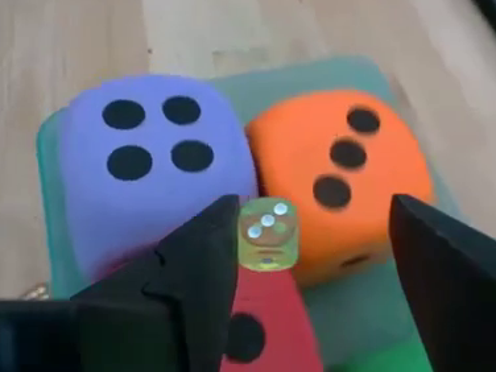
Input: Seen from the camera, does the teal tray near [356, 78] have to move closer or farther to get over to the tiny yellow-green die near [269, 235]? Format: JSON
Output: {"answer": "closer"}
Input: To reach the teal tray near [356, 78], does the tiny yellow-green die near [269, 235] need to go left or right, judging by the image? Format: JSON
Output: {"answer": "right"}
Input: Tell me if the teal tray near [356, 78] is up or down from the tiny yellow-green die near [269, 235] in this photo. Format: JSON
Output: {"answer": "up"}
